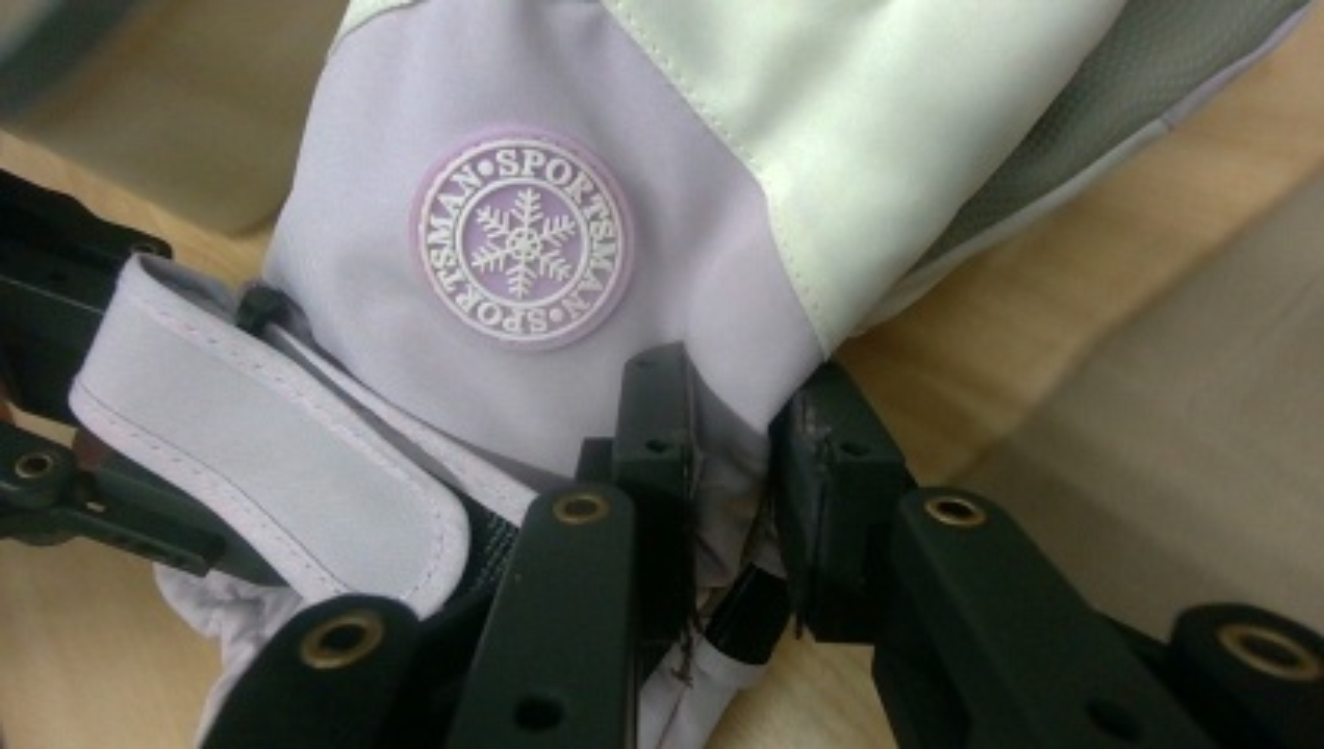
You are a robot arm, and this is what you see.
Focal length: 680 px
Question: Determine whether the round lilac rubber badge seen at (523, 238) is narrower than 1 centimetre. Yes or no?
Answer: no

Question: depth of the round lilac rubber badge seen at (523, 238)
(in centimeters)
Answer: 9.3 centimetres

